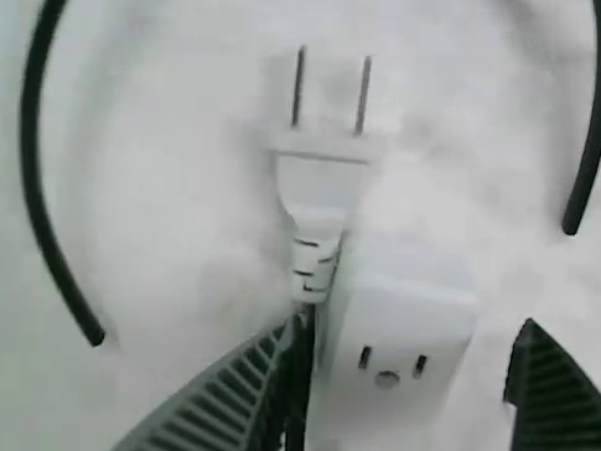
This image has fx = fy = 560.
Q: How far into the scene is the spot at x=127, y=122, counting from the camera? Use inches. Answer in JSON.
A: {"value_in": 4.9}
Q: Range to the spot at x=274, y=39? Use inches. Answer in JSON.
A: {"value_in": 4.6}
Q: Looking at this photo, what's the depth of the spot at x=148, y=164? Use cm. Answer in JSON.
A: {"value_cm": 12.9}
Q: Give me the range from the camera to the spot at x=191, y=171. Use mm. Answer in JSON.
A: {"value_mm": 128}
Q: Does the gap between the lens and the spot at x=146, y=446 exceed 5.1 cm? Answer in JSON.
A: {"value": true}
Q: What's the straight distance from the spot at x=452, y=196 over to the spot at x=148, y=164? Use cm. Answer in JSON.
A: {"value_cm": 6.9}
